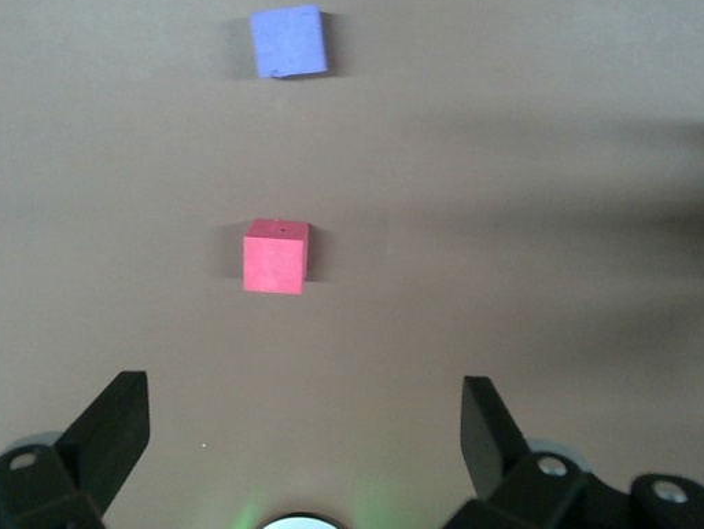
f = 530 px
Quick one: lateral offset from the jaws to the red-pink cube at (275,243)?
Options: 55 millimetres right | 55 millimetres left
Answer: 55 millimetres left
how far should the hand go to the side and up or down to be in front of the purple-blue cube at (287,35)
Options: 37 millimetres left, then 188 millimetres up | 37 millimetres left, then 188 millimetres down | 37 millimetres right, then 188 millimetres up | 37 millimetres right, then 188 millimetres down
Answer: 37 millimetres left, then 188 millimetres up
